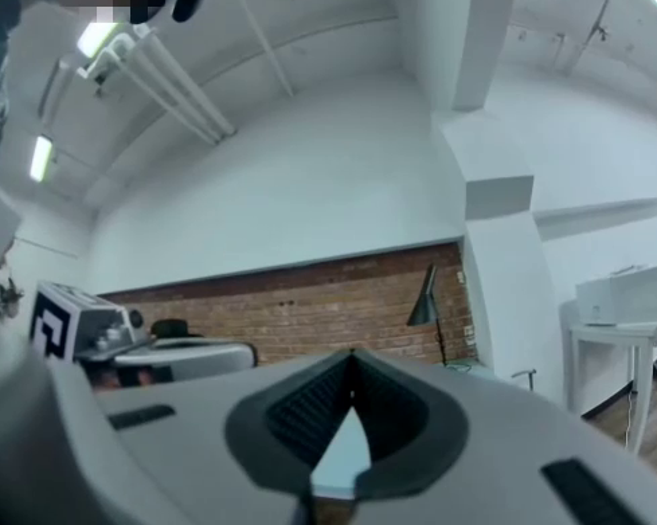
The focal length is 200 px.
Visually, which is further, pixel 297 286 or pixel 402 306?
pixel 297 286

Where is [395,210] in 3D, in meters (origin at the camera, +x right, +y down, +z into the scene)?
(0.356, -0.281, 1.013)

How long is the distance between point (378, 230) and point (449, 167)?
50.9cm

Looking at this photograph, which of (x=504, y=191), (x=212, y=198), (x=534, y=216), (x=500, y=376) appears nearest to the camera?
(x=500, y=376)

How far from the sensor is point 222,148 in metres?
1.57

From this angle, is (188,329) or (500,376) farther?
(188,329)

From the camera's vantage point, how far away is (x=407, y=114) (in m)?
1.11

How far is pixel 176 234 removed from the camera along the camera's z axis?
1.50 m

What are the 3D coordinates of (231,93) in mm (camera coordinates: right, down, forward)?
(-955, -1541, 1466)

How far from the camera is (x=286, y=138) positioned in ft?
4.44

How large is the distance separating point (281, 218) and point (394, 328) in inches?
36.01

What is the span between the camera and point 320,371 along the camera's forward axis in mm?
94

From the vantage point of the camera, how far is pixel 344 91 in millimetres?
1316

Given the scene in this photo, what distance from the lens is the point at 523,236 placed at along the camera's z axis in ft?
2.37

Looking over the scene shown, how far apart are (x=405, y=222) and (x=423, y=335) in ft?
2.02

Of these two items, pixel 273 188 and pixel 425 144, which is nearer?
pixel 425 144

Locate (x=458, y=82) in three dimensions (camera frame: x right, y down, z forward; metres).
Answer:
(0.614, -0.896, 0.649)

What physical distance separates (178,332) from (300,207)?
44.41 inches

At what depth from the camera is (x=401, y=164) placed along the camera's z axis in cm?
105.2

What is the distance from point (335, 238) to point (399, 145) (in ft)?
2.34

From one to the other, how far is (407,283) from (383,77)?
5.481ft

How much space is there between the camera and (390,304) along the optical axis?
1.06 meters

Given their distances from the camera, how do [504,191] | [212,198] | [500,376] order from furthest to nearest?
[212,198]
[504,191]
[500,376]
